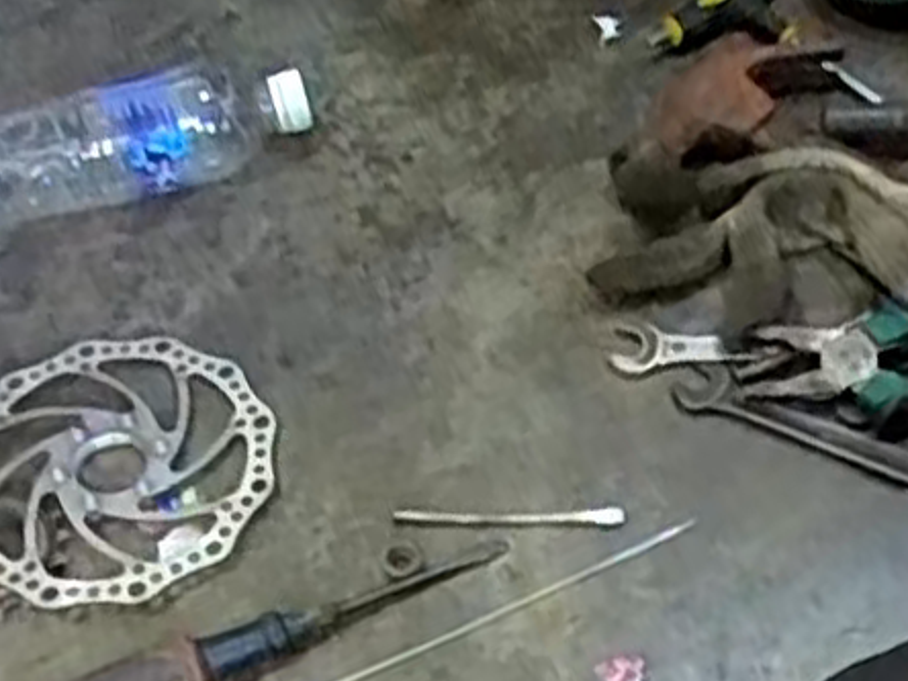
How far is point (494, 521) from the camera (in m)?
0.621
